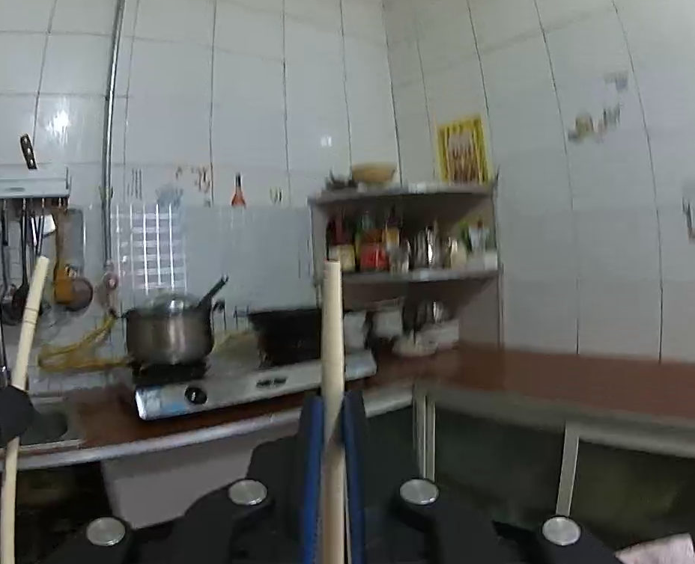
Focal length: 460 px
pixel of the brown counter = (x=589, y=375)
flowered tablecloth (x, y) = no flowered tablecloth visible
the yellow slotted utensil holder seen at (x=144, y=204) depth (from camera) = no yellow slotted utensil holder in view
the surface at (x=137, y=420) distance to camera = 100 cm
measured depth of the surface at (x=199, y=343) = 114 cm
steel pot in frame = Y
more remote of the gas stove seen at (x=246, y=383) and the surface at (x=125, y=482) = the gas stove seen at (x=246, y=383)
